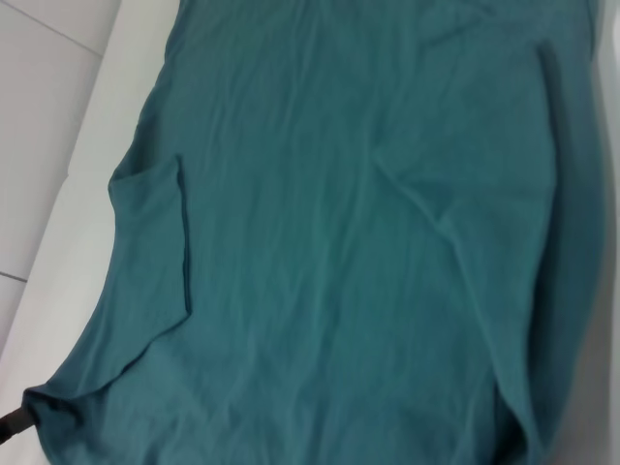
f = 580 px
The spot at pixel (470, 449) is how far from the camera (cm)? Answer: About 22.6 cm.
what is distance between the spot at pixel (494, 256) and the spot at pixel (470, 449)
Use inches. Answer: roughly 3.0 in
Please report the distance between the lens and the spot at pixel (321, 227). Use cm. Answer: Around 34.0 cm.
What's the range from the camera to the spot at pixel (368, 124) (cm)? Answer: 34.1 cm from the camera.
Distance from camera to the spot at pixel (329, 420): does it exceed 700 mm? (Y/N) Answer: N.
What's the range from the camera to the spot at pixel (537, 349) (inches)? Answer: The depth is 8.8 in.
